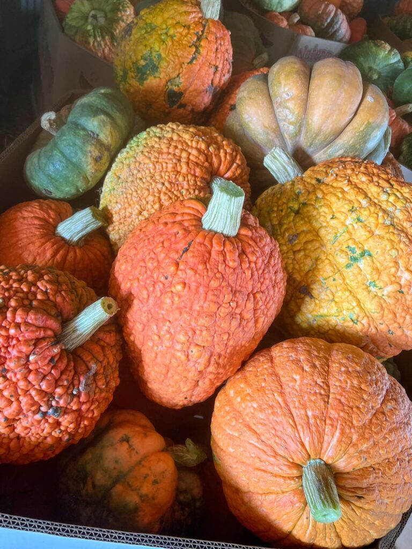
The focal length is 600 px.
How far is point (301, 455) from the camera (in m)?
0.702
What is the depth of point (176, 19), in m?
1.008
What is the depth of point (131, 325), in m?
0.754
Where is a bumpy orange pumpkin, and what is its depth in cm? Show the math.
Pixel: (195, 295)
Opposite edges: (163, 405), (229, 183)
Span in the image = √((229 - 163)² + (405 - 183)²) = 232 px
Actual span ≈ 28.4 cm
Depth = focal length · actual span / span in the image = 600 · 28.4 / 232 = 73.4 cm
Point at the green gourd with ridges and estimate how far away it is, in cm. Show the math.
Pixel: (81, 146)
Opposite edges: (38, 195), (124, 96)
Span in the image = √((124 - 38)² + (195 - 96)²) = 131 px
Actual span ≈ 20.9 cm
Depth = focal length · actual span / span in the image = 600 · 20.9 / 131 = 95.7 cm
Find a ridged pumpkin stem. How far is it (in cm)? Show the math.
Pixel: (321, 492)
Opposite edges: (313, 459), (329, 522)
Span in the image = √((329 - 313)² + (522 - 459)²) = 65 px
Actual span ≈ 7.3 cm
Depth = focal length · actual span / span in the image = 600 · 7.3 / 65 = 67.4 cm
